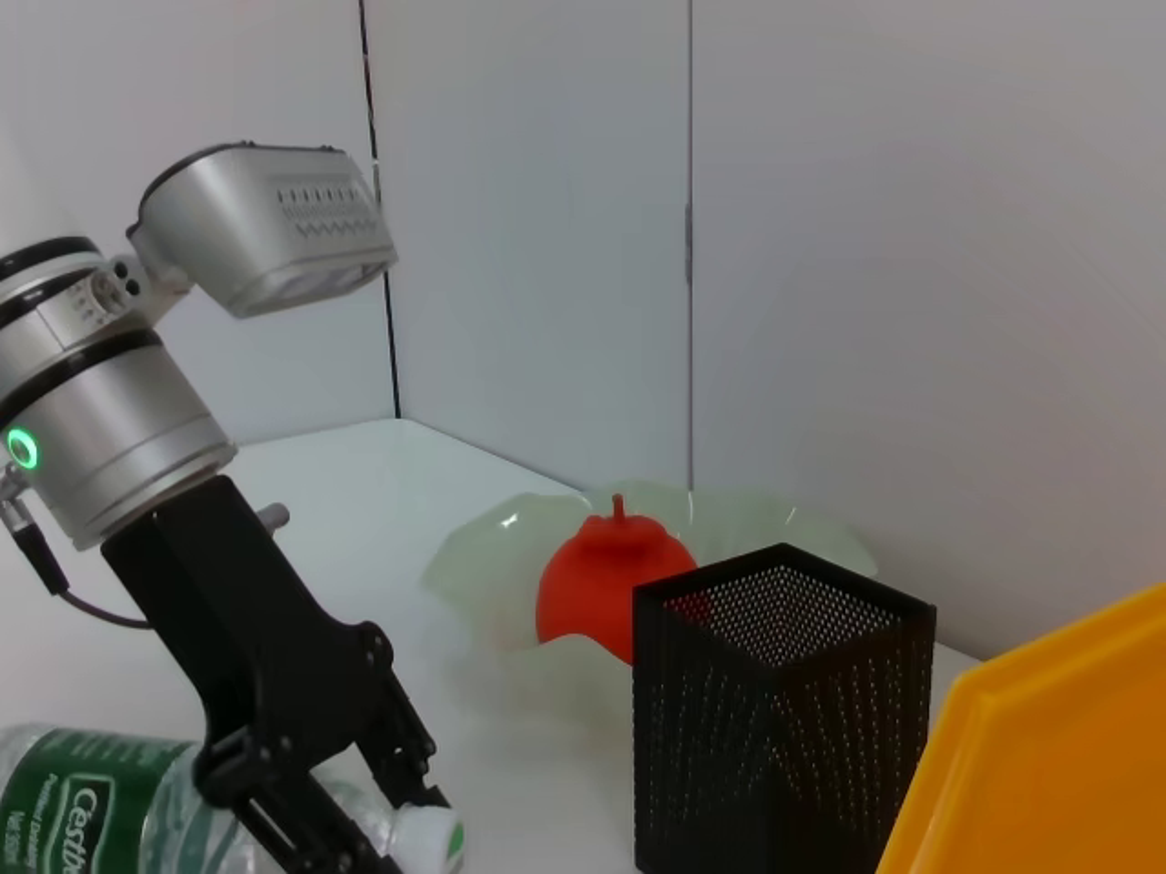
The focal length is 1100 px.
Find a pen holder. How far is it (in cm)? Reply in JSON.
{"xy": [784, 669], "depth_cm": 31.6}
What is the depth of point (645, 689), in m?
0.372
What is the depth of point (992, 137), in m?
0.497
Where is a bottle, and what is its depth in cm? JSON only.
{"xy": [95, 802], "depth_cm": 36.0}
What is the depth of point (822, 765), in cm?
33.7
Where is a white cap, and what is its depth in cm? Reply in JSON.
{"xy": [427, 845], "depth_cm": 34.8}
